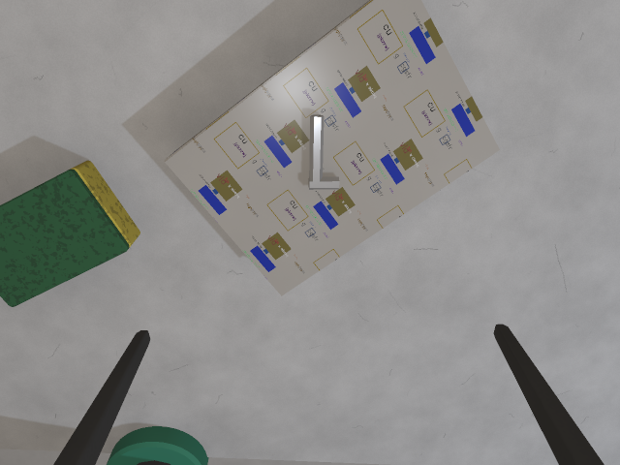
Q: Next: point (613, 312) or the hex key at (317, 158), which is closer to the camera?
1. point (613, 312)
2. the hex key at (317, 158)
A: 2
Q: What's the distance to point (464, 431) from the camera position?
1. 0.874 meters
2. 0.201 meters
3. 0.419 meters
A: 3
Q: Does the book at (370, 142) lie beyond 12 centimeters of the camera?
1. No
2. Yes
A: 2
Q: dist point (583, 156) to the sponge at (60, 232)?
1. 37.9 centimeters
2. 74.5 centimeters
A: 1
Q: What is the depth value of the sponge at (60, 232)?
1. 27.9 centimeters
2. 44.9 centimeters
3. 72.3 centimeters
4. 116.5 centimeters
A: 1
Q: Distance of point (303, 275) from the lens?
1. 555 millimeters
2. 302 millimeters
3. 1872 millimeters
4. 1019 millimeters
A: 2
